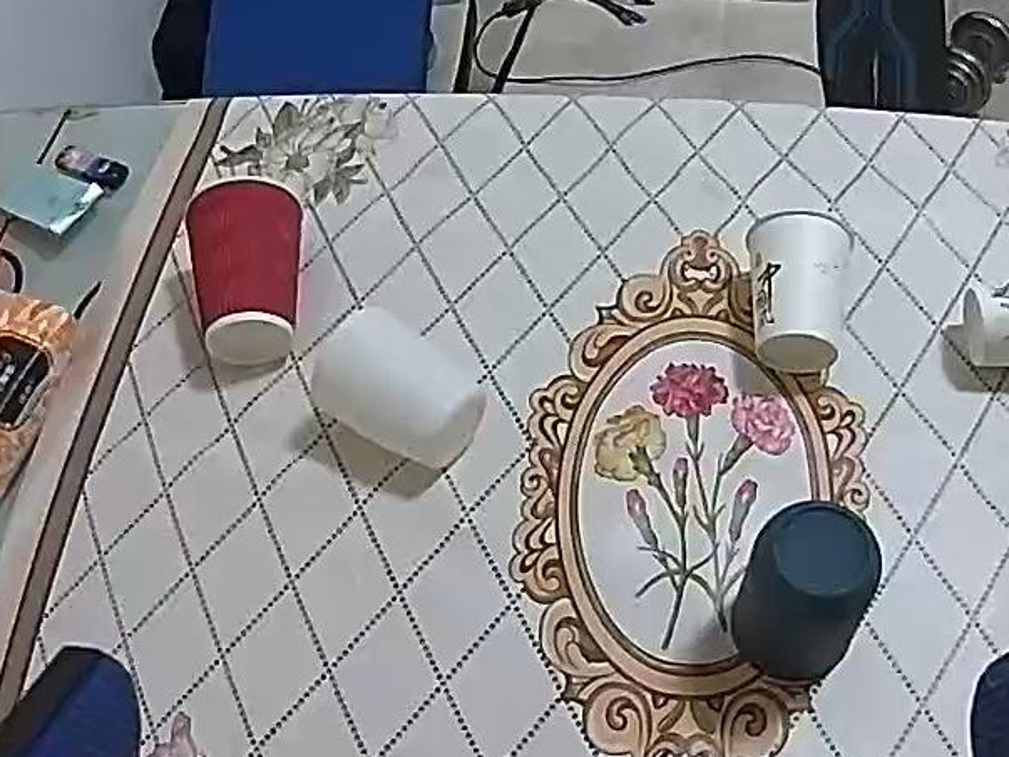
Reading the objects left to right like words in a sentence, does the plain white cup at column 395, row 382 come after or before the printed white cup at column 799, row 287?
before
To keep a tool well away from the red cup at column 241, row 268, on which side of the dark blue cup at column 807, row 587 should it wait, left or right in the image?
right
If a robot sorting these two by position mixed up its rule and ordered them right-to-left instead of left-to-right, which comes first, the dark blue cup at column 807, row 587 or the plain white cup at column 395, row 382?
the dark blue cup
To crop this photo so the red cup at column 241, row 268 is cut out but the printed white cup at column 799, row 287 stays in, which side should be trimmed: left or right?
left
